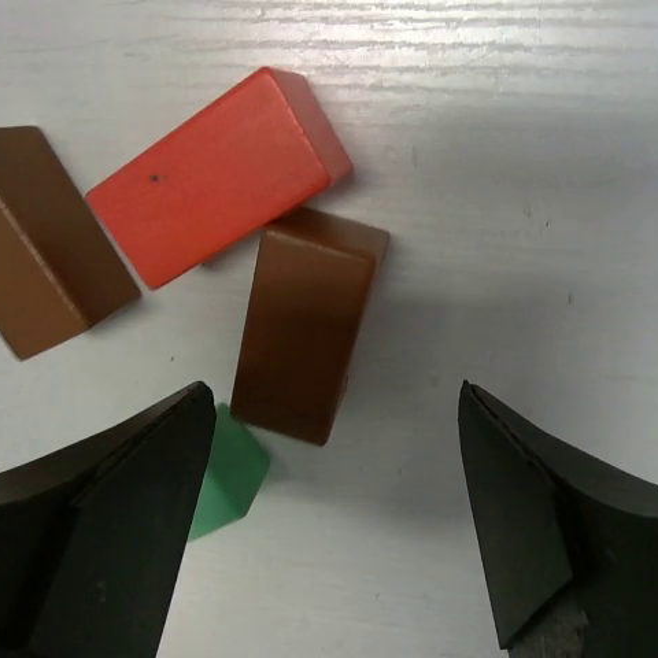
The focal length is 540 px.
If the green block @ 237,466 were pushed straight toward the brown bar @ 3,209, which way would it move from the camera's view, left or right?
Left
Does the brown bar @ 3,209 come after or before the image centre in a left-to-right scan?
Before
If the image is read out row by row starting from the top, is the brown bar @ 3,209 reached before the green block @ 237,466?
Yes
